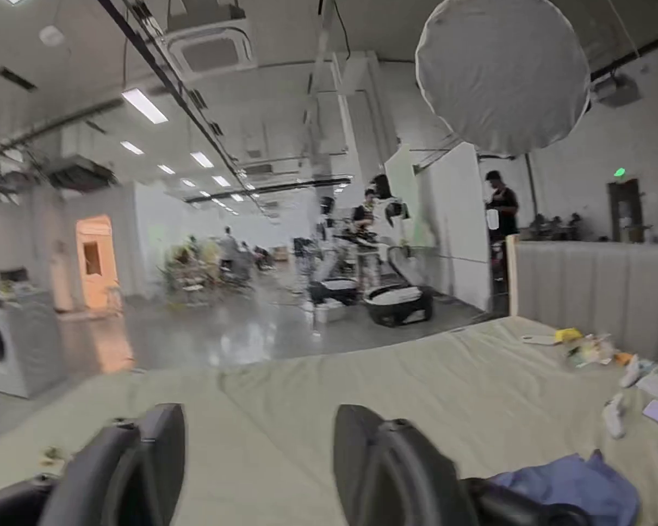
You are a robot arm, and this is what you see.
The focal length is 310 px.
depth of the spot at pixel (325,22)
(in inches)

152.4 in or so.

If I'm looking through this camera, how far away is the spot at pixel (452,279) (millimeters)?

The camera is 3808 mm from the spot at pixel (452,279).

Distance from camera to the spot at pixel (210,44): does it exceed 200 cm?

Yes.

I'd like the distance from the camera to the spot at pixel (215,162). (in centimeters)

744.4 cm or so.

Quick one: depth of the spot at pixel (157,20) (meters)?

About 3.704 m from the camera.

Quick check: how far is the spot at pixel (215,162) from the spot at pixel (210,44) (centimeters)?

Best guess: 504.4 cm.

